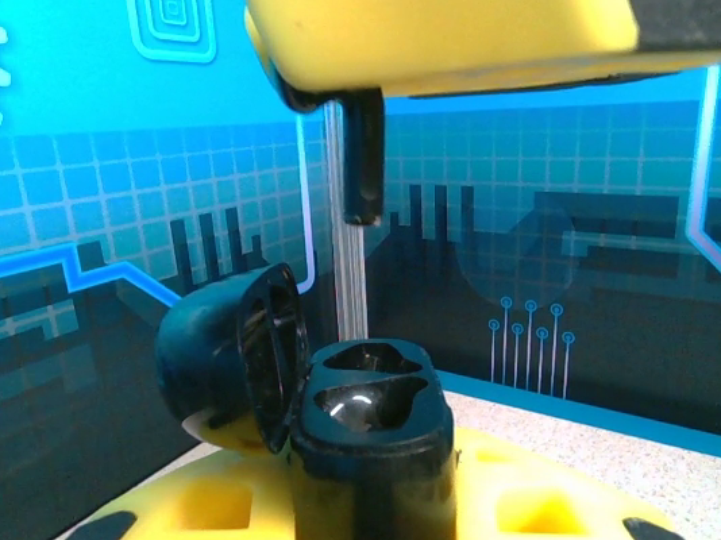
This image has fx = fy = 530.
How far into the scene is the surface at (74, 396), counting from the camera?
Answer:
About 55.3 cm.
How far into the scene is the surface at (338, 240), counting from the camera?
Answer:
About 88.5 cm.
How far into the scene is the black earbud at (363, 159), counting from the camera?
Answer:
About 7.1 cm.
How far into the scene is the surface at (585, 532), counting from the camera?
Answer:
About 6.1 cm.
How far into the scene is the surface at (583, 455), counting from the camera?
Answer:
About 62.1 cm.
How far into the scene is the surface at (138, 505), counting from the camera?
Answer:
About 6.7 cm.
